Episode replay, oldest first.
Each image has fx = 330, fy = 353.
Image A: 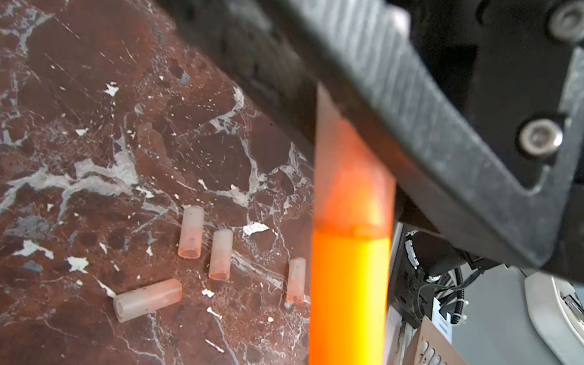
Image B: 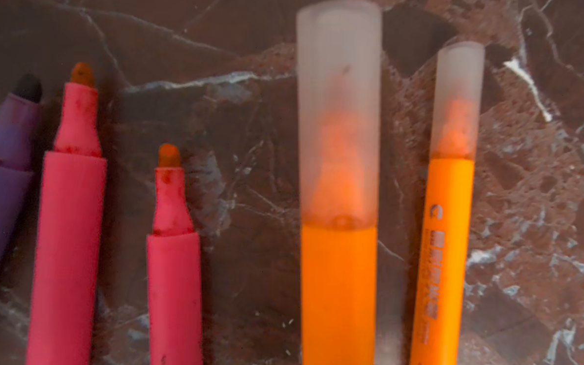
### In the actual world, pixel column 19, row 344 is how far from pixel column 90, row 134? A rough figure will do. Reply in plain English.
They're about 3 in apart.

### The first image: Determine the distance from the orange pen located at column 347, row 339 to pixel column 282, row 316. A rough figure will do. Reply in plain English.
9 in or so.

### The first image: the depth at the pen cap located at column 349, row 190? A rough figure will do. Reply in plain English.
2 in.

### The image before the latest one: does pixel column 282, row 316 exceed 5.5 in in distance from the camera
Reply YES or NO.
YES

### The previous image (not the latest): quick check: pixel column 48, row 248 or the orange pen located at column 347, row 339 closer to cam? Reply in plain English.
The nearer one is the orange pen located at column 347, row 339.

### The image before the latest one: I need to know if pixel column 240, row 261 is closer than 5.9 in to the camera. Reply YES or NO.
NO

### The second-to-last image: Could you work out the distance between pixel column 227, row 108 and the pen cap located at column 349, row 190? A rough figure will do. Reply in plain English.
Around 13 in.

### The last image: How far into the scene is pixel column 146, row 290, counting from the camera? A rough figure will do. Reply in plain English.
Estimated at 5 in.

